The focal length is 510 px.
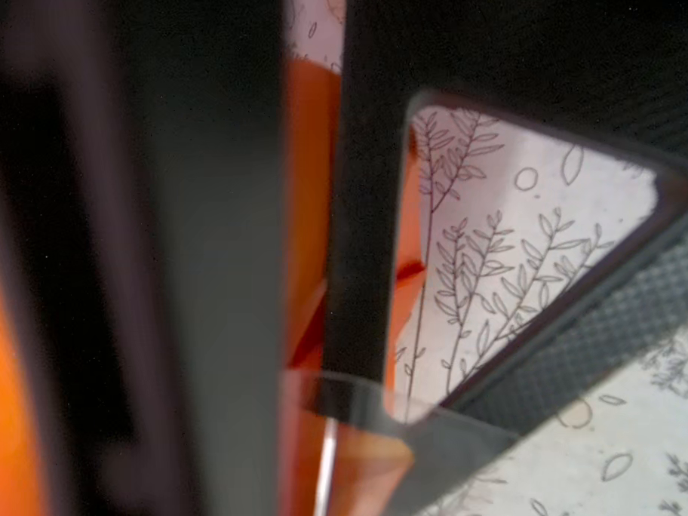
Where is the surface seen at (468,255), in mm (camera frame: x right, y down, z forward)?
(33, 0, 158)

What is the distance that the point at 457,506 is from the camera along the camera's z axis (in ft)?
0.463

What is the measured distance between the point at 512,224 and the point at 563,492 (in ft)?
0.215

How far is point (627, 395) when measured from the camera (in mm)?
141

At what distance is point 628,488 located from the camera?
0.135 metres

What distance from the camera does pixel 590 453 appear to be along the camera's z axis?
13.9 centimetres

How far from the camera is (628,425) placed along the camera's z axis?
13.9 centimetres

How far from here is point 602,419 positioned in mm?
140

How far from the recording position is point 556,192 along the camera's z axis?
157 millimetres

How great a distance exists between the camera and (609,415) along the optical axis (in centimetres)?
14.0

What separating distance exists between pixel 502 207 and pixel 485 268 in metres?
0.017

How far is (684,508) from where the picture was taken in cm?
13.2

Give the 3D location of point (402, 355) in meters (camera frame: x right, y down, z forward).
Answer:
(0.015, 0.027, 0.155)

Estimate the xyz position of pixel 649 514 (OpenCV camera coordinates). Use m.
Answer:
(0.067, 0.056, 0.133)
